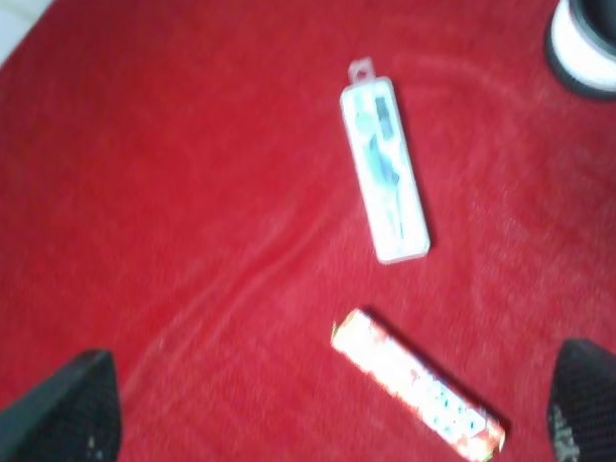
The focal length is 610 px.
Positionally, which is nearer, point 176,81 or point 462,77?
point 462,77

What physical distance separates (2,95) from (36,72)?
0.035 m

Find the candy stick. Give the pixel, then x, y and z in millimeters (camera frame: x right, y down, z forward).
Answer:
(417, 387), at (74, 106, 411)

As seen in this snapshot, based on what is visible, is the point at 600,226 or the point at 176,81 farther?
the point at 176,81

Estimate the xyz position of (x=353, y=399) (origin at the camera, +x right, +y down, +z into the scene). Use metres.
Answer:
(0.033, 0.121, 0.438)

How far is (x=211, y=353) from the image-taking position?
0.459 m

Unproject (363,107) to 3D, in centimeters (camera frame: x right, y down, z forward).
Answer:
(3.9, -8.7, 43.2)

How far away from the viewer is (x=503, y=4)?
0.424 metres

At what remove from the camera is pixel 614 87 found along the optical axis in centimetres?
37.5

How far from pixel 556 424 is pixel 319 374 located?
33.1cm

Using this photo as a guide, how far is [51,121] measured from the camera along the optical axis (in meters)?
0.487

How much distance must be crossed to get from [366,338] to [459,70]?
0.198 m

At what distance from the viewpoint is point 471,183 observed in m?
0.426

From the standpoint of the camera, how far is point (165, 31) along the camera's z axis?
1.542 ft

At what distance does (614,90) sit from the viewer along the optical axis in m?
0.381

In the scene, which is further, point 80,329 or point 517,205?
point 80,329

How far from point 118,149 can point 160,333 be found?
14.5 centimetres

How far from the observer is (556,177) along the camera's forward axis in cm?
41.5
